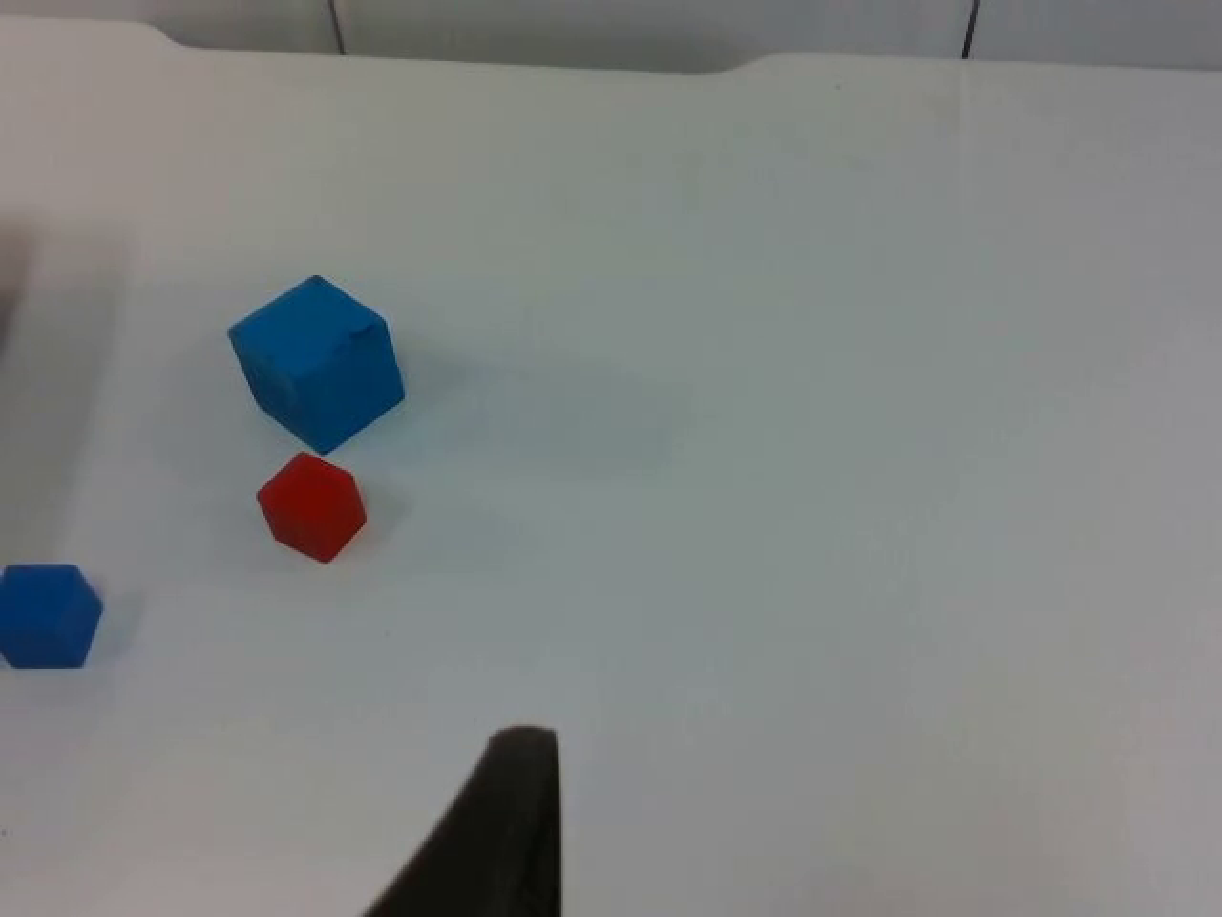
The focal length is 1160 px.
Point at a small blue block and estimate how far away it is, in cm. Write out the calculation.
Location: (48, 616)
Edges: (52, 564), (52, 667)
Apparent size = 667 - 564 = 103 px
True size ≈ 4.0 cm
Depth = focal length × true size / apparent size = 1160 × 4.0 / 103 = 45.0 cm
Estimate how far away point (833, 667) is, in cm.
44.3
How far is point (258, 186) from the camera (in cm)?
65.6
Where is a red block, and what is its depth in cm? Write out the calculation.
Location: (310, 505)
Edges: (279, 472), (349, 542)
Apparent size = √((349 - 279)² + (542 - 472)²) = 99 px
True size ≈ 4.1 cm
Depth = focal length × true size / apparent size = 1160 × 4.1 / 99 = 48.0 cm
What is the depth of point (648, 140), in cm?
67.2
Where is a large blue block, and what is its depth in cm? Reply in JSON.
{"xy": [319, 362], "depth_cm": 48.9}
